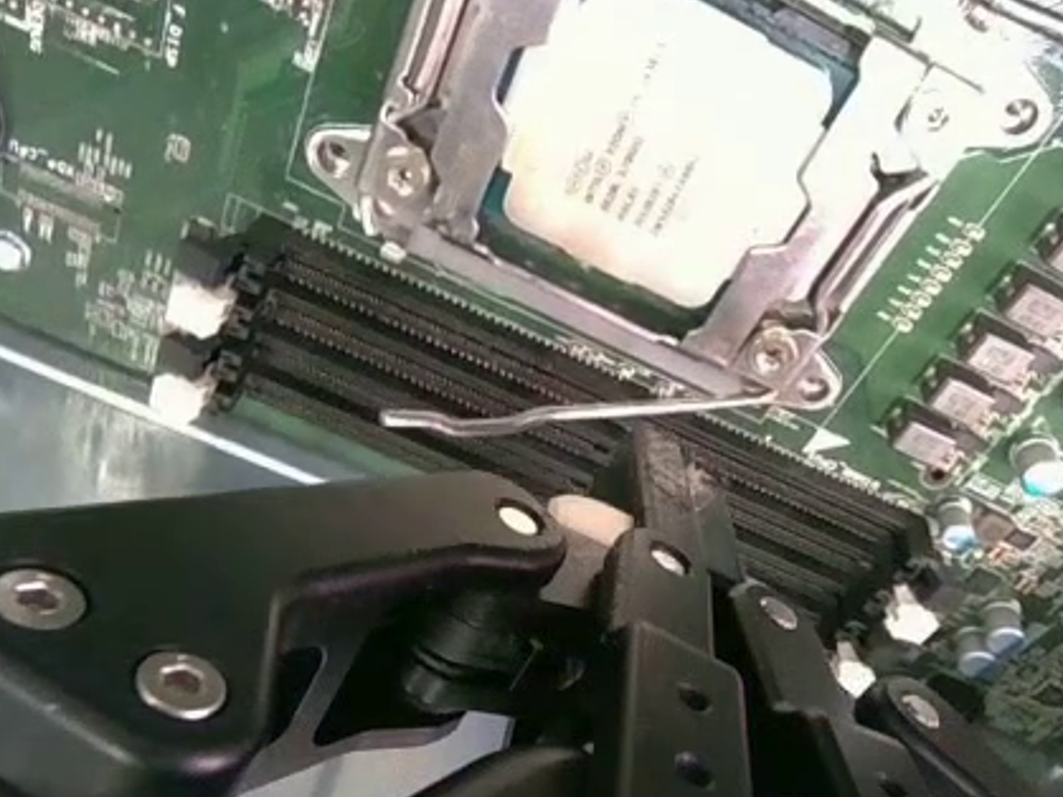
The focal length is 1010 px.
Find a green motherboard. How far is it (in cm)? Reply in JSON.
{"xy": [87, 145], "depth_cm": 17.5}
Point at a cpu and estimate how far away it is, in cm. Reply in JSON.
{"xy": [655, 156], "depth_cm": 15.7}
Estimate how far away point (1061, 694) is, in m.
0.24
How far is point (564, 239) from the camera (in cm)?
16.8
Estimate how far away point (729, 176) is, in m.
0.16
